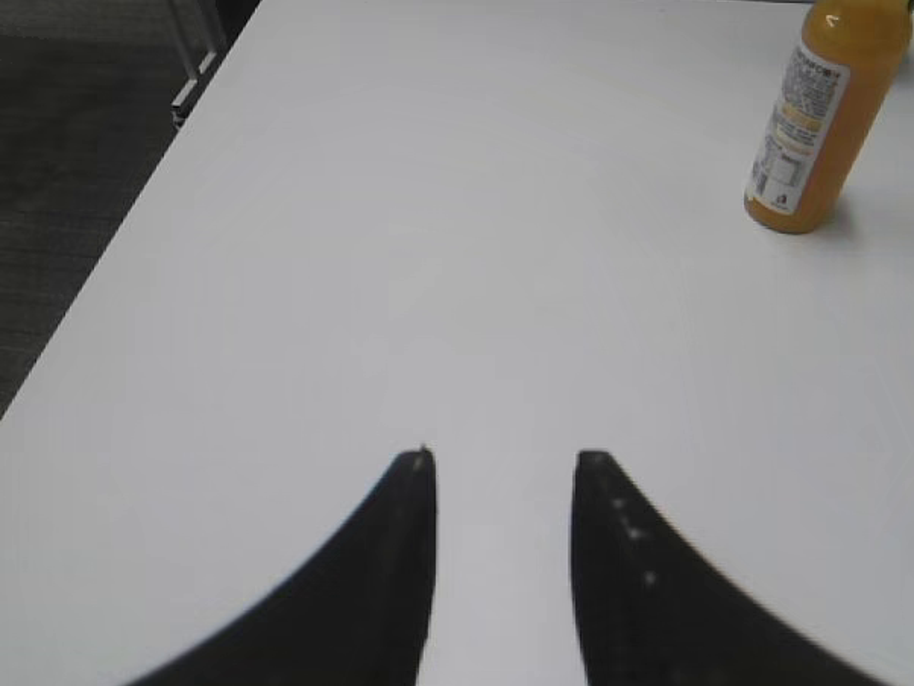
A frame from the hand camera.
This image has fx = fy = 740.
What's the fingertip-to-target distance if the target is the bottle @ (855,38)?
A) 51.3 centimeters
B) 35.5 centimeters
B) 35.5 centimeters
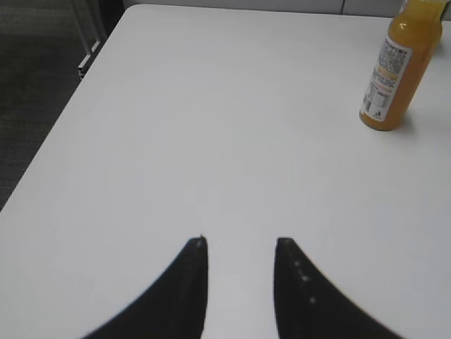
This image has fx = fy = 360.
What's the fingertip-to-target distance if the target is the bottle @ (414,33)?
A) 35.5 centimeters
B) 17.9 centimeters
C) 9.0 centimeters
A) 35.5 centimeters
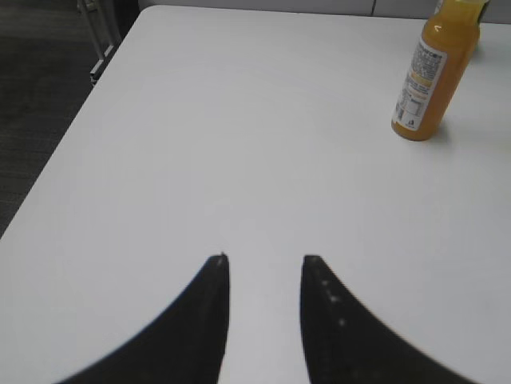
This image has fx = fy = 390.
What's the fingertip-to-target distance if the target is the bottle @ (448,42)?
A) 51.3 centimeters
B) 35.5 centimeters
C) 24.6 centimeters
D) 17.0 centimeters
B) 35.5 centimeters
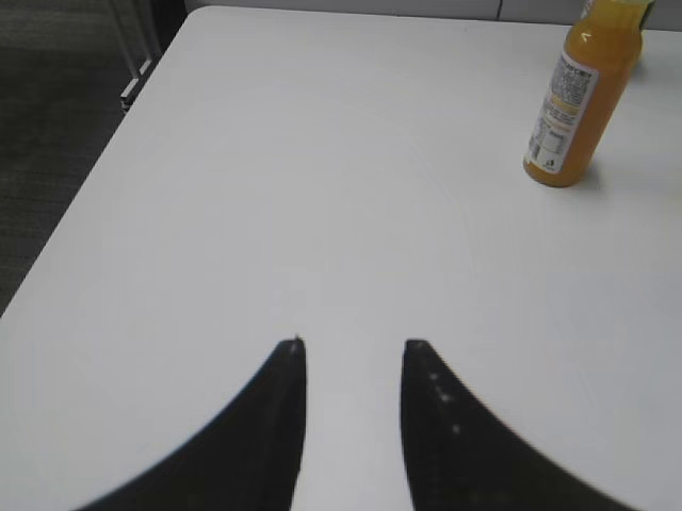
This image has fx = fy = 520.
What's the fingertip-to-target distance if the target is the bottle @ (602,47)?
A) 56.4 centimeters
B) 35.5 centimeters
B) 35.5 centimeters
